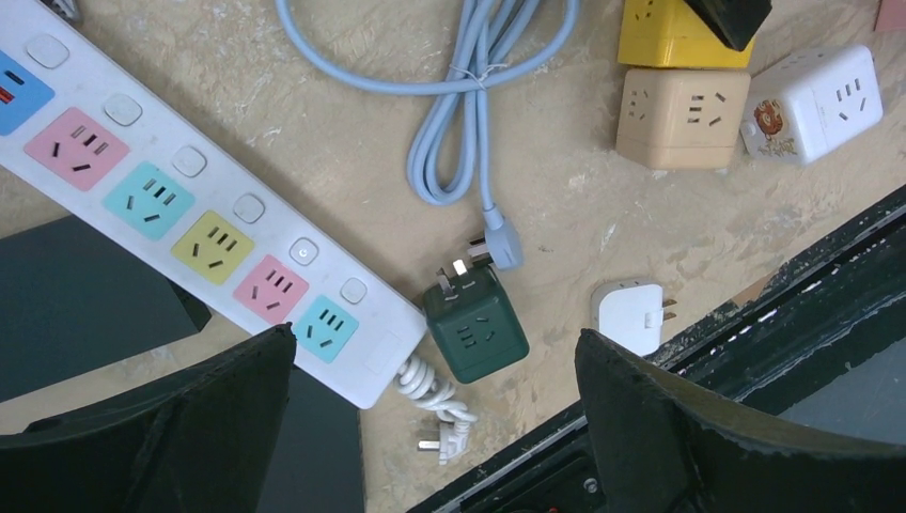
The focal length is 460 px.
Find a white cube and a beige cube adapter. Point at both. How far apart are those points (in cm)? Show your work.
White cube: at (813, 104), depth ≈ 28.3 cm
Beige cube adapter: at (681, 109), depth ≈ 26.4 cm
Offset in the image plane ≈ 9.3 cm
Depth offset = 28.3 - 26.4 = 1.9 cm
Distance = sqrt(offset in the image plane^2 + depth offset^2) = sqrt(9.3^2 + 1.9^2) = 9.5 cm
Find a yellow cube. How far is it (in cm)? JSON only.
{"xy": [668, 40], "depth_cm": 25.3}
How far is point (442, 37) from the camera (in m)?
0.29
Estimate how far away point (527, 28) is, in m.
0.30
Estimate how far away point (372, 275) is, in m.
0.32
